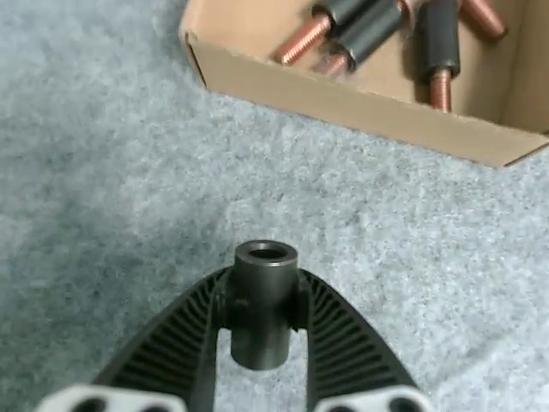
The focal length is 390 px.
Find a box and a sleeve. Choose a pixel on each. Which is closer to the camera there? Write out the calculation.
Box: at (344, 99), depth ≈ 15.7 cm
Sleeve: at (262, 330), depth ≈ 11.2 cm
Compare the depths: 11.2 < 15.7
Answer: sleeve
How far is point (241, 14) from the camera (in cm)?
19.4
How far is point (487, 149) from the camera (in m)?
0.164
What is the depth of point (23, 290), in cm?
16.3
